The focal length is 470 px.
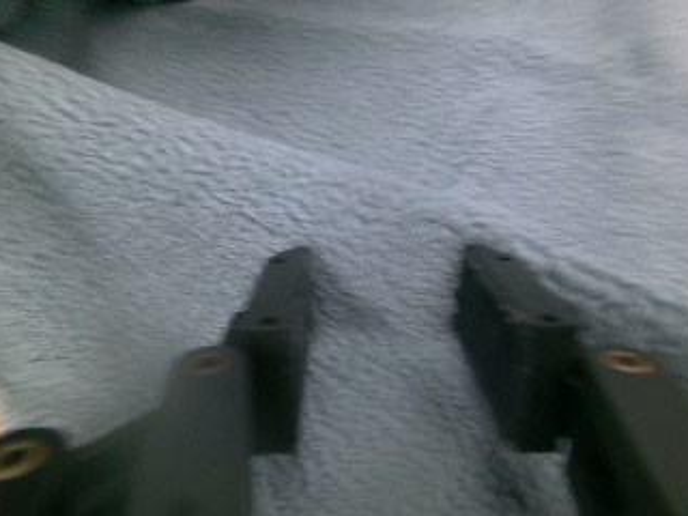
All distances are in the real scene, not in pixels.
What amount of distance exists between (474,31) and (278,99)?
8.4 cm

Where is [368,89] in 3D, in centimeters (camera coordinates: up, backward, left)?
(6.5, -18.1, -1.0)

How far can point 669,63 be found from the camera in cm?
17.4

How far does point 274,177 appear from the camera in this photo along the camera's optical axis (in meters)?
0.137

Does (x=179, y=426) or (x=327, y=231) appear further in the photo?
(x=327, y=231)

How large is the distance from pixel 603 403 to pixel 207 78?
0.183 m

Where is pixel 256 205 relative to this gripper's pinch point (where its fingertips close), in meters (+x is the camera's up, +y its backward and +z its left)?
(0.022, -0.024, 0.035)

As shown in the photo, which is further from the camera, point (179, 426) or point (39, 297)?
point (39, 297)

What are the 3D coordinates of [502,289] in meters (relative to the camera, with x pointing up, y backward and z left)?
(-0.006, -0.085, -0.029)

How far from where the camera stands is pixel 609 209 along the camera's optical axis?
0.133 meters

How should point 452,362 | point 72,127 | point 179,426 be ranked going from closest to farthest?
point 179,426 < point 452,362 < point 72,127

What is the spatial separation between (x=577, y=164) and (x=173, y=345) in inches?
5.36

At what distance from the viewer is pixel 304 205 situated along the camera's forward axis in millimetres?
131

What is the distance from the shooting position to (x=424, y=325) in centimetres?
11.4

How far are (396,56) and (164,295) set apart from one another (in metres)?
0.128

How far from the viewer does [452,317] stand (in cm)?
11.3

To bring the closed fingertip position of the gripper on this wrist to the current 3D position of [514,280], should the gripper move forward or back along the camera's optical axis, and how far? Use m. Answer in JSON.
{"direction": "back", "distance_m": 0.025}

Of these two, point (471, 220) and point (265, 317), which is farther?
point (471, 220)

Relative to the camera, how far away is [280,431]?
7.7cm

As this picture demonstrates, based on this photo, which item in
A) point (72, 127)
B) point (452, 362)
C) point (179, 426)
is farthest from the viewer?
point (72, 127)

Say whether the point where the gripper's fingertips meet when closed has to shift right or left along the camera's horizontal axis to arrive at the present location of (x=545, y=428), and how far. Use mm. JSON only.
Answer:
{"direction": "right", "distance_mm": 24}

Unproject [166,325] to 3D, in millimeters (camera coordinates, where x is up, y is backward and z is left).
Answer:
(-18, -127, 48)

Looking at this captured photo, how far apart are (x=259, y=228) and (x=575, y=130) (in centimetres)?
11.6

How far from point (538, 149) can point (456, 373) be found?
0.095 meters

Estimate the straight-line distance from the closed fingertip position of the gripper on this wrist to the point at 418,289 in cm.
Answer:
1.0

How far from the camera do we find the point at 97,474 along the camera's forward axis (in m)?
0.060

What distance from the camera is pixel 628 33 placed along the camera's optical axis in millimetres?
181
